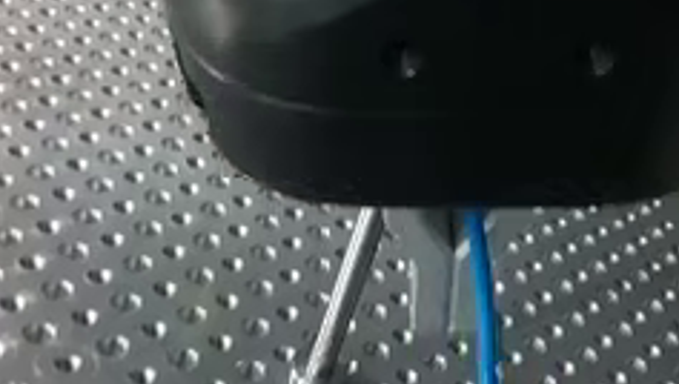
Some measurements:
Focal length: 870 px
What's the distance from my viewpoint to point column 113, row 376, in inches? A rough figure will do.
Approx. 9 in

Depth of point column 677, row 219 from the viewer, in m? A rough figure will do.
Approx. 0.42 m

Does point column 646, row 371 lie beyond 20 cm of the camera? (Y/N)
Y

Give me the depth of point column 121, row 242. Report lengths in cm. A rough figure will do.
Approx. 29 cm

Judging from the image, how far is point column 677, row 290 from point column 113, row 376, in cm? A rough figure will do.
Approx. 24 cm

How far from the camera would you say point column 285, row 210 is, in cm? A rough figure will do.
Approx. 33 cm

